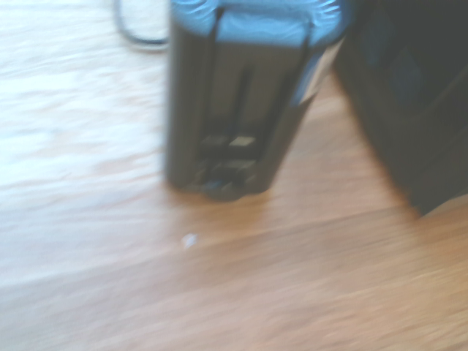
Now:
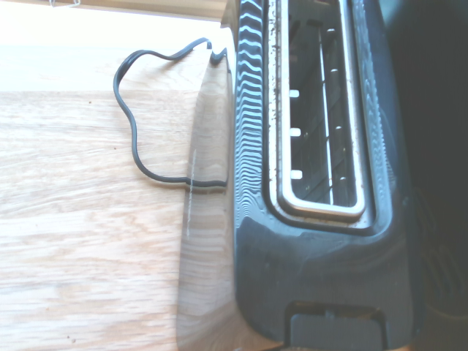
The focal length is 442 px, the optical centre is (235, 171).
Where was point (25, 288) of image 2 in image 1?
[22, 133]
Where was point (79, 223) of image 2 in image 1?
[68, 82]
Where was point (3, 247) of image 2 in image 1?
[1, 102]
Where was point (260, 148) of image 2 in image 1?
out of view
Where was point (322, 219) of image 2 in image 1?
out of view
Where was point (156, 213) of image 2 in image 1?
[139, 74]
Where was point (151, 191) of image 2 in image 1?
[134, 55]
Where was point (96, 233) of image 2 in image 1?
[84, 90]
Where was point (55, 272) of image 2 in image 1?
[48, 120]
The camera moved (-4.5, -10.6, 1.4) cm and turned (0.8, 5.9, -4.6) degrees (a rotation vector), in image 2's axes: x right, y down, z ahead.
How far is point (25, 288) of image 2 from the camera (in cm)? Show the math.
Same point in image 1: (22, 133)
Lens distortion: small
With the camera's turn undone = (22, 133) rotated by (-0.8, -5.9, 4.6) degrees = (-33, 117)
Disparity in y = 117 - 288 = -171 px
Pixels from centre = 117 - 171 = -54 px
Depth = (focal length * move down - pixels from centre * move ahead) / disparity = (442 * (-10.6) - (-54) * 1.4) / (-171) = (-4685.2 - (-75.6)) / (-171) = -4609.6 / (-171) = 27.0 cm
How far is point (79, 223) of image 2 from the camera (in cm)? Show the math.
Same point in image 1: (68, 82)
Lens distortion: small
With the camera's turn undone = (68, 82) rotated by (-0.8, -5.9, 4.6) degrees = (22, 69)
Disparity in y = 69 - 223 = -154 px
Pixels from centre = 69 - 171 = -102 px
Depth = (focal length * move down - pixels from centre * move ahead) / disparity = (442 * (-10.6) - (-102) * 1.4) / (-154) = (-4685.2 - (-142.8)) / (-154) = -4542.4 / (-154) = 29.5 cm
